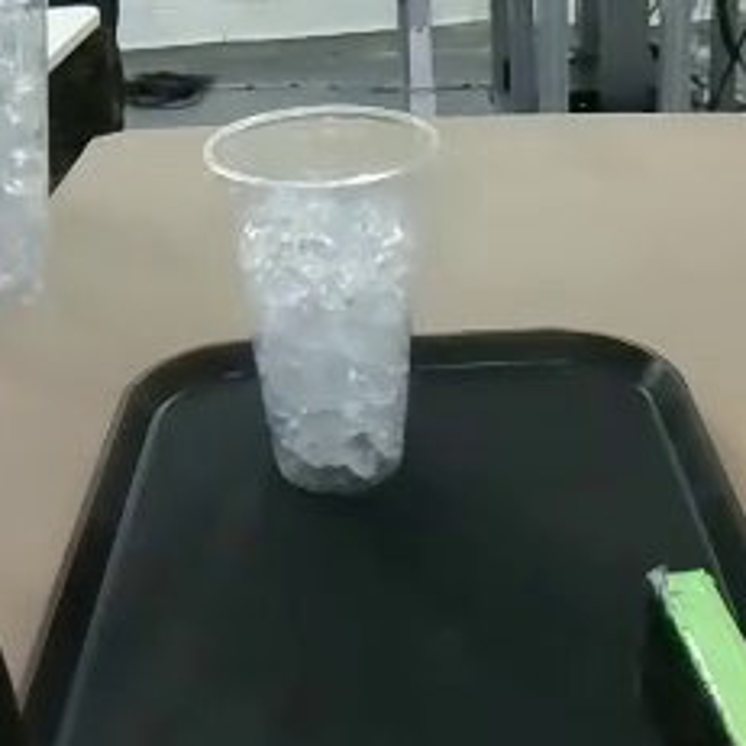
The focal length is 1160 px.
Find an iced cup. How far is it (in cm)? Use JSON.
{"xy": [324, 176], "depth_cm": 46.1}
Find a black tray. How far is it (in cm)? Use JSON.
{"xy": [340, 725], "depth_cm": 37.5}
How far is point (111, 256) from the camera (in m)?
0.72
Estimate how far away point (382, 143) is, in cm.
46.1
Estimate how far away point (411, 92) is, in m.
2.69
